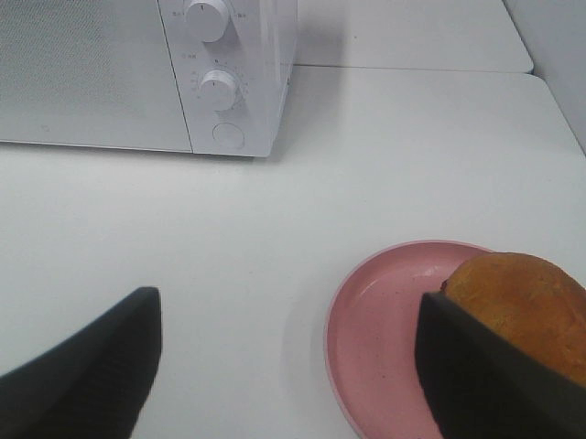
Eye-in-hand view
Question: Along the line the hand is pointing, how far ahead of the fingertips does the pink plate located at 385,329 lie (centimetres)? No need to be exact. Just the number.
Answer: 22

Question: alignment move for the pink plate located at 385,329 (centimetres)? No need to be exact. Just the number. Positive means right and up.
Answer: +8, -16

Question: how much further does the gripper need to advance to be level with the burger located at 526,306
Use centimetres. No need to be exact. Just the number.
Answer: 15

Question: How far do I shift left or right to line up with the burger located at 526,306 (centimetres)? No need to be exact. Just the number. Positive means right.
Answer: +15

